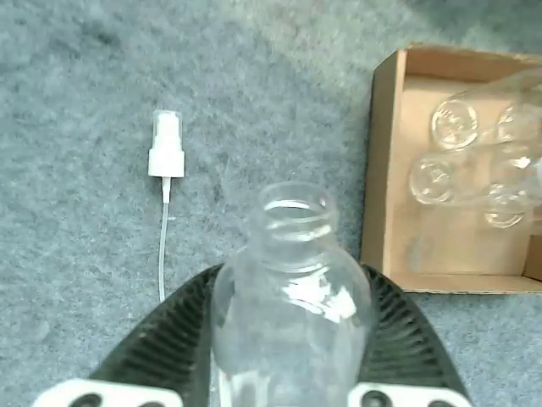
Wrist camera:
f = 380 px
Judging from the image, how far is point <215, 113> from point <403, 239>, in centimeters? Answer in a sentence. The distance from point <215, 113> to point <403, 239> is 16.7 cm.
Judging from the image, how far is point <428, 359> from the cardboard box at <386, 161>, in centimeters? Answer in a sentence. The distance from point <428, 359> to the cardboard box at <386, 161> is 17.9 cm.
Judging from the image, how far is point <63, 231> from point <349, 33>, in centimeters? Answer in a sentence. The distance from point <63, 231> to point <349, 33> is 23.8 cm.
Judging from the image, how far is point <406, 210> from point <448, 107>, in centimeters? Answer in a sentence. The distance from point <406, 210> to point <448, 107> is 8.3 cm.
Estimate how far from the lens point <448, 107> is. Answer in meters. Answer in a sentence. Seen from the camera, point <448, 107> lies at a depth of 0.288 m.
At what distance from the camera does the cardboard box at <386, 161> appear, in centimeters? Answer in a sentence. The z-distance from the camera to the cardboard box at <386, 161> is 24.8 cm.
